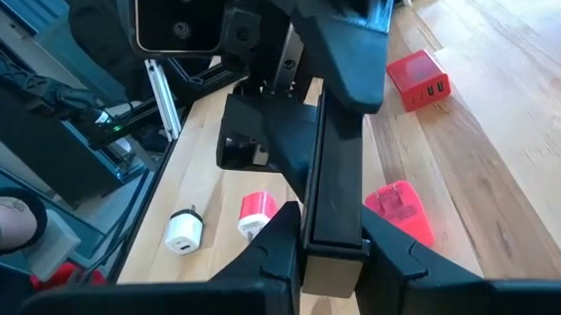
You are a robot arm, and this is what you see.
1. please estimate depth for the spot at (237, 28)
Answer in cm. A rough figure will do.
16
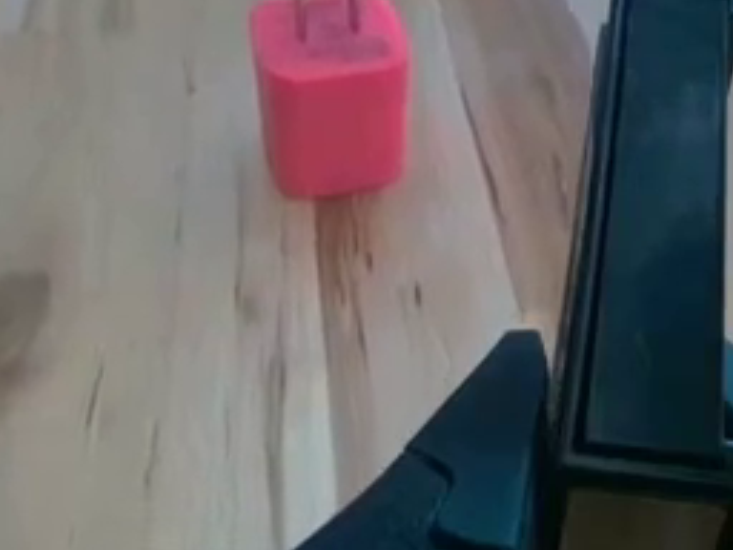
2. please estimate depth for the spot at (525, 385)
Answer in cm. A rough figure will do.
9
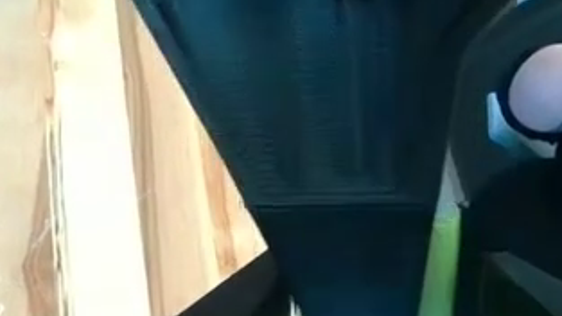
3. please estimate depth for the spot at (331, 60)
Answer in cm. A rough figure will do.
6
